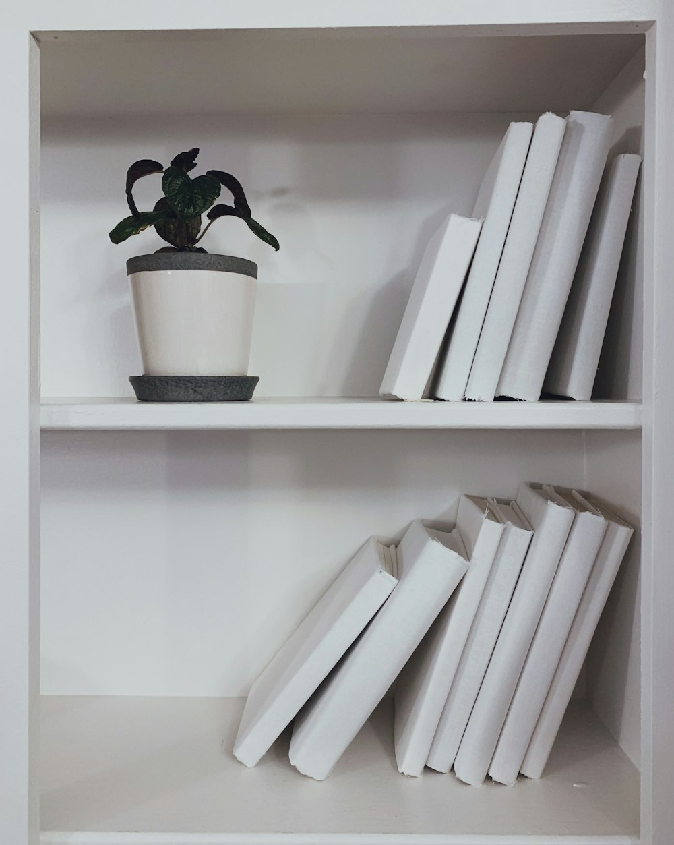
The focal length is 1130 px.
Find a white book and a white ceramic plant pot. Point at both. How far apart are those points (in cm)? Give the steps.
White book: pixel (515, 631), depth ≈ 88.7 cm
White ceramic plant pot: pixel (193, 311), depth ≈ 89.1 cm
Offset in the image plane ≈ 35.8 cm
Depth offset = 89.1 − 88.7 = 0.4 cm
Distance = √(offset in the image plane² + depth offset²) = √(35.8² + 0.4²) = 35.8 cm
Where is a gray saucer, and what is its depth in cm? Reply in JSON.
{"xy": [194, 387], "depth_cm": 88.1}
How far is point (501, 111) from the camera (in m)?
1.059
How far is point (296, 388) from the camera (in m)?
1.080
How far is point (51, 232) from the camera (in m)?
1.077
